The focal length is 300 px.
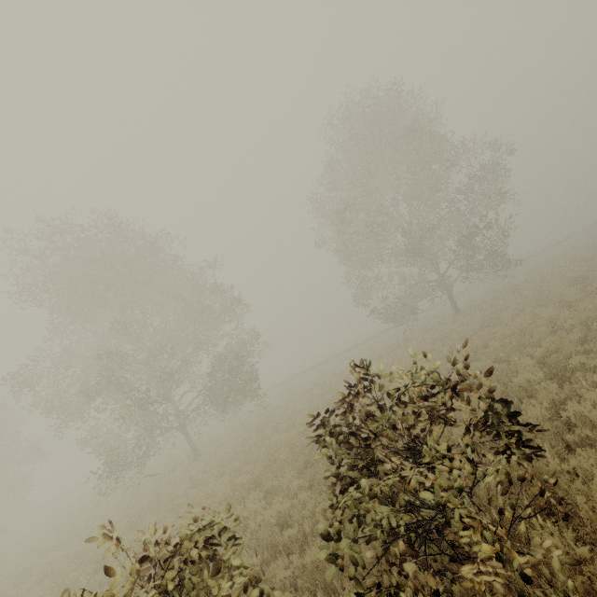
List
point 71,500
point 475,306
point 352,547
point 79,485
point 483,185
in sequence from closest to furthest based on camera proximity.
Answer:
point 352,547
point 483,185
point 475,306
point 71,500
point 79,485

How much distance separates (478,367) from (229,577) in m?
10.1

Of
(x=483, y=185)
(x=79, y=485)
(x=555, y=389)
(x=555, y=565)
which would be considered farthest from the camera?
(x=79, y=485)

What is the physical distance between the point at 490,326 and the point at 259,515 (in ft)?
47.7

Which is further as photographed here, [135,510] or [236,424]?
[236,424]

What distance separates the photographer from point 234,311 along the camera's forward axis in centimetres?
2295

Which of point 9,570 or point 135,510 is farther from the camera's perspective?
point 9,570

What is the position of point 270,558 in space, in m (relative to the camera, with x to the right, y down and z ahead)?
(-0.56, 5.26, 6.04)

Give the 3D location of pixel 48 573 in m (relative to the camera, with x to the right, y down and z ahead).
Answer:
(-9.24, 10.14, 11.02)

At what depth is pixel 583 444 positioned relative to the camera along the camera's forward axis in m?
5.30

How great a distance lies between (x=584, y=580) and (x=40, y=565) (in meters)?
19.8

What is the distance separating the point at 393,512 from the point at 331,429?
3.96 ft

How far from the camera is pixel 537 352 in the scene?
9.02m

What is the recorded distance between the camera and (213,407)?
67.4 ft

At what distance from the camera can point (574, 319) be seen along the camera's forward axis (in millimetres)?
10344

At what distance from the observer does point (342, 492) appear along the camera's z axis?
11.1 ft

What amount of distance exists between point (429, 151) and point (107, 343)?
24437mm

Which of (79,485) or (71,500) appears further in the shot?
(79,485)

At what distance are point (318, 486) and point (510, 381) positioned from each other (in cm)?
630

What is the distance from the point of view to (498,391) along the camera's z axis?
7.82 metres

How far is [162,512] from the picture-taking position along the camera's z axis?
1211 cm

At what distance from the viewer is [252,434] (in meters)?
18.4
